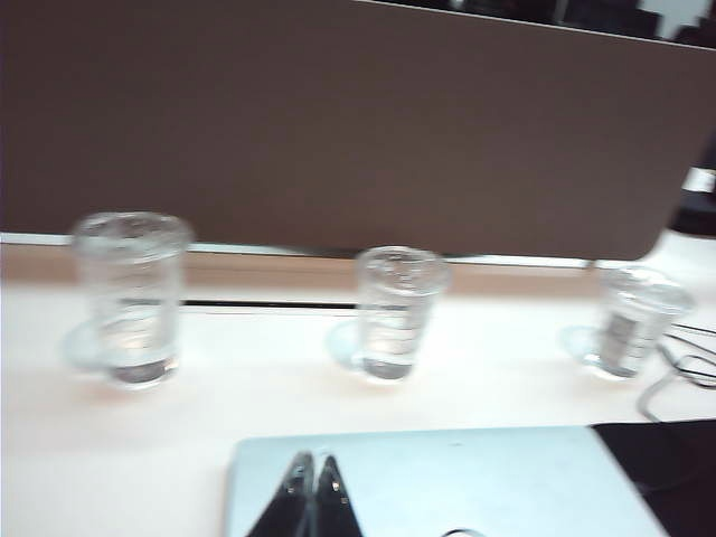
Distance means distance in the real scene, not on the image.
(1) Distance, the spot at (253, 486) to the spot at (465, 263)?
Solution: They're about 51.8 cm apart.
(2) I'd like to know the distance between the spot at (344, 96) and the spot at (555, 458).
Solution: Approximately 46.3 cm.
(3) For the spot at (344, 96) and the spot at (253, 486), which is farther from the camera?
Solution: I'd go with the spot at (344, 96).
